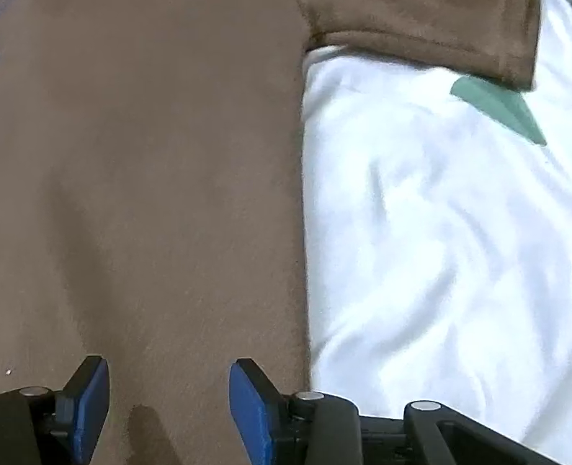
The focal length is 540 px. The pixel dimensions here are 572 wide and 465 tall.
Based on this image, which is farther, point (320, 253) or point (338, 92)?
point (338, 92)

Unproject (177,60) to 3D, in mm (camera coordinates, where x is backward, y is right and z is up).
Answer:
(-259, -53, 88)

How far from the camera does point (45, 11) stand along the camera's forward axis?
28.3 centimetres

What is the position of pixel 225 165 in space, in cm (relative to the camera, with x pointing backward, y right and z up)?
(-23.4, -2.6, 3.0)

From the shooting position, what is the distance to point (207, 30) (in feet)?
0.878

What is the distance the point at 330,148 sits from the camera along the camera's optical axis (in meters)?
0.250

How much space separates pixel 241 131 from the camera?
24.1 centimetres

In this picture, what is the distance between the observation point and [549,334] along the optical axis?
20.5cm

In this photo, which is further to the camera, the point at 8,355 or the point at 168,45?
the point at 168,45

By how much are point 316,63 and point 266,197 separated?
86mm

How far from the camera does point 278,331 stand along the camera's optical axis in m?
0.206

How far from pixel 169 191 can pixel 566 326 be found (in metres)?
0.184

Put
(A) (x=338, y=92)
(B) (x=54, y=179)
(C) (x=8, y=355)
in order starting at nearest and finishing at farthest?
1. (C) (x=8, y=355)
2. (B) (x=54, y=179)
3. (A) (x=338, y=92)

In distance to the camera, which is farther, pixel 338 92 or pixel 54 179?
pixel 338 92

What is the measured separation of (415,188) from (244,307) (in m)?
0.096

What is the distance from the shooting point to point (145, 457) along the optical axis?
0.605ft

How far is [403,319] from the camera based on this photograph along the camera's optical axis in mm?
216

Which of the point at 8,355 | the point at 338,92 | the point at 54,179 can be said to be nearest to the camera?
the point at 8,355

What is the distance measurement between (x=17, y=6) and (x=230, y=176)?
193mm

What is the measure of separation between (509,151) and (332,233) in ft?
0.327

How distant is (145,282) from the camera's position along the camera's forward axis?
0.212 m

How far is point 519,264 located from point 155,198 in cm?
16.3

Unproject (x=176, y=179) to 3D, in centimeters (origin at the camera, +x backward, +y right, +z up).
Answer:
(-23.1, -4.8, 2.3)
